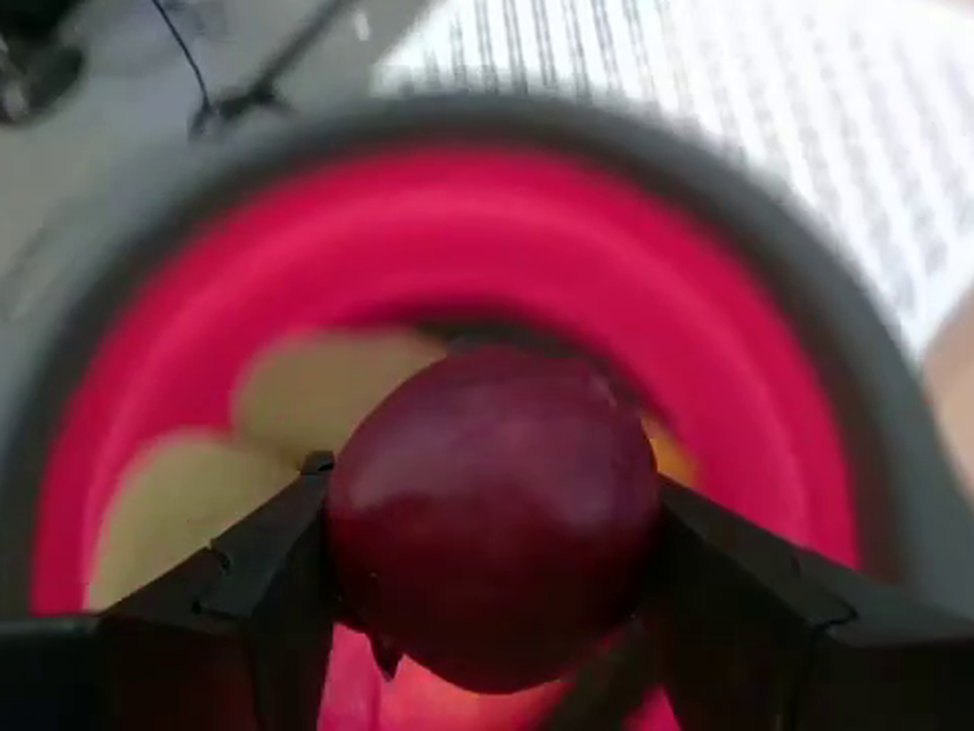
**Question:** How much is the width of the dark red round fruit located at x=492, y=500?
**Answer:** 46 mm

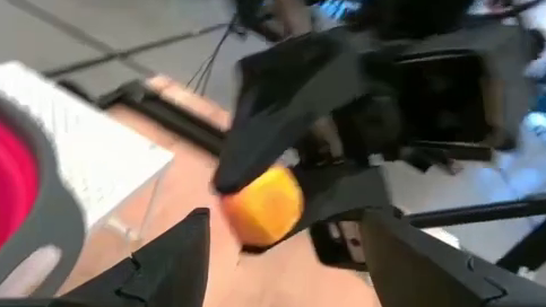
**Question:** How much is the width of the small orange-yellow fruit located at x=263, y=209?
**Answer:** 27 mm

